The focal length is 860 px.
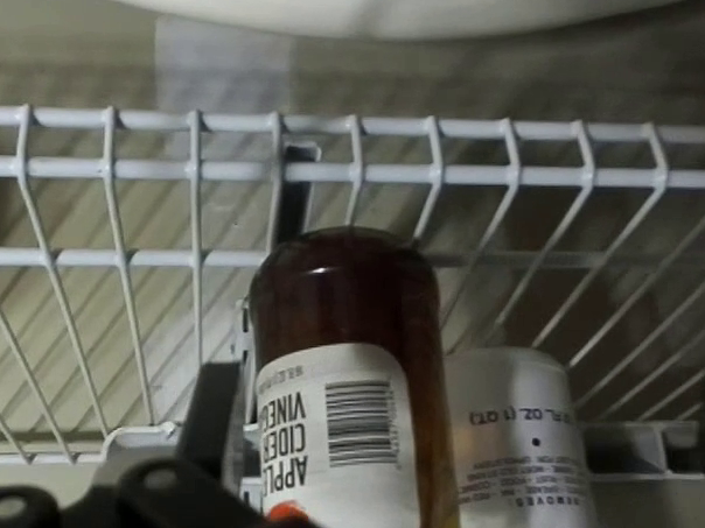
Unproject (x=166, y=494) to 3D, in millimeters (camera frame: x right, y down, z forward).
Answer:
(-24, 30, 110)

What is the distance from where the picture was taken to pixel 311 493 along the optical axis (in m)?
0.239

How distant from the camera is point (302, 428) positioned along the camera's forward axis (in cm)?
24.8

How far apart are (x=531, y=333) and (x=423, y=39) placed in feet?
0.508

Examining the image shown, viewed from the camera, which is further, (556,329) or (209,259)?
(556,329)

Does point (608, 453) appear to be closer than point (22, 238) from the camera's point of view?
Yes

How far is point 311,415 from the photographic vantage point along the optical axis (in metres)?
0.249

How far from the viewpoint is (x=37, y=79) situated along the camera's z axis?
25.88 inches

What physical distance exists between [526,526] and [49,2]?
57.7 cm

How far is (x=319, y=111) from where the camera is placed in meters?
0.685

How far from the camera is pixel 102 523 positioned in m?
0.110

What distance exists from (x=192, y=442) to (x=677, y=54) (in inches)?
29.14

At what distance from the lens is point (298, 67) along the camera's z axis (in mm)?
705

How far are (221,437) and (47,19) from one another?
64.6 cm

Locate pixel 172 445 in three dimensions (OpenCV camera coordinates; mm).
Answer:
(-93, 94, 434)

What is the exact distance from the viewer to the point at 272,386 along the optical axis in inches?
10.20

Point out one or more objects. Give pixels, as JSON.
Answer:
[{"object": "white wire shelf", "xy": [199, 169]}]

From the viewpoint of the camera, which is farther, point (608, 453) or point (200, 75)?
point (200, 75)
